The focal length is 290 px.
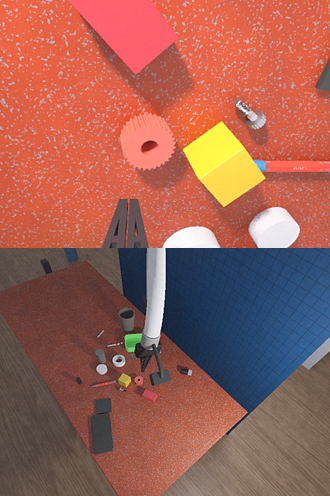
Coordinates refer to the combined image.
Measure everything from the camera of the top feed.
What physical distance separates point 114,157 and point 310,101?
15.9 centimetres

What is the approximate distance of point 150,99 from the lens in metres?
0.202

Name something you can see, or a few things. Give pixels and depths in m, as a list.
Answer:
- block [223,164]: 0.198 m
- pencil [298,166]: 0.257 m
- bolt [252,117]: 0.218 m
- cap [274,230]: 0.279 m
- gear [149,150]: 0.209 m

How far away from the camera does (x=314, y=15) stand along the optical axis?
202 millimetres

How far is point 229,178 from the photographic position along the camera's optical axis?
20.5cm

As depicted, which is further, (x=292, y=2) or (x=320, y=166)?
(x=320, y=166)

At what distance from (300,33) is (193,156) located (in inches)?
4.46

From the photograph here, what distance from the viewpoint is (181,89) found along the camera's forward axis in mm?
204

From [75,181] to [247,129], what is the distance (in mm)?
139

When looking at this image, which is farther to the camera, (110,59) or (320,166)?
(320,166)

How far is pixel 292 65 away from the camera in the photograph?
0.217m

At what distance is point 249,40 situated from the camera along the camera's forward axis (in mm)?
199

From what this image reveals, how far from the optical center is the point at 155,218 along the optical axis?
0.259 metres

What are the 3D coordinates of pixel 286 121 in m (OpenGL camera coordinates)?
(0.098, 0.002, -0.242)

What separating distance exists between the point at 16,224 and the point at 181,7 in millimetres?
200

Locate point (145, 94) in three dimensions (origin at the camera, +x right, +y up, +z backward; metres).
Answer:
(-0.013, 0.020, -0.199)

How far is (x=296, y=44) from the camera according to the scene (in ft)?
0.687
